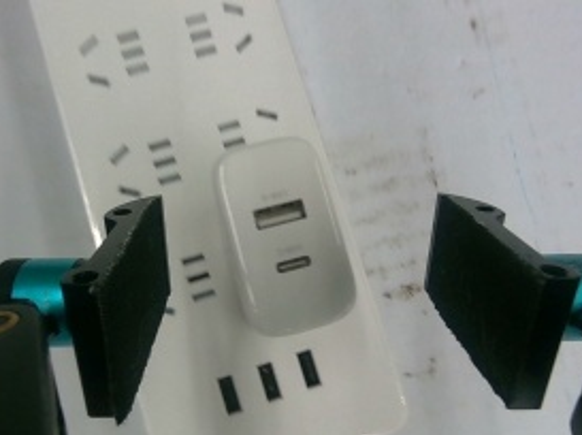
Query: Going left to right through the image, is the white charger @ (310,248) the first of the white charger @ (310,248) and the white power strip @ (178,84) you would count?
Result: no
Query: If a robot used the white charger @ (310,248)'s position as its estimate of where the white power strip @ (178,84) is, which way would that estimate be off in the image, right or left?
Result: right
Query: If you read the image row by row starting at the bottom edge, which of the white charger @ (310,248) or the white power strip @ (178,84) comes up first?
Result: the white charger
